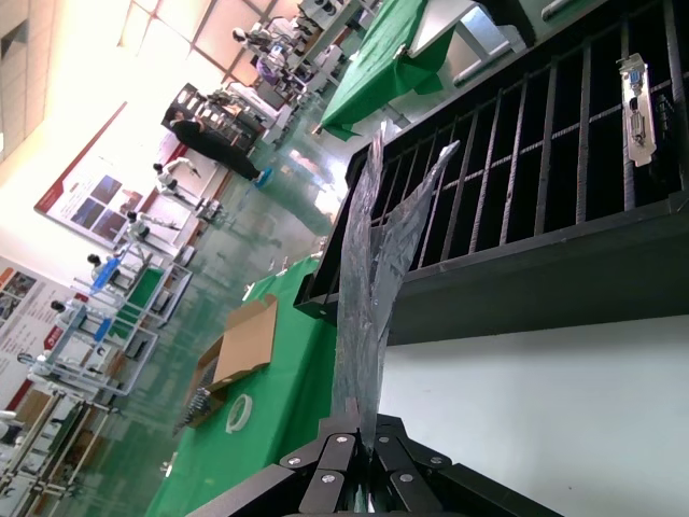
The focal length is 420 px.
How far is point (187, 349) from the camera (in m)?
4.807
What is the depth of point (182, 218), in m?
7.527
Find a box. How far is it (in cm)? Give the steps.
Pixel: (242, 350)
Opposite edges: (191, 426), (276, 297)
Size in the image = √((276 − 191)² + (426 − 297)²) = 154 px
True size ≈ 43.8 cm
Depth = focal length × true size / size in the image = 420 × 43.8 / 154 = 119.5 cm
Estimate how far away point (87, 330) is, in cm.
602.5
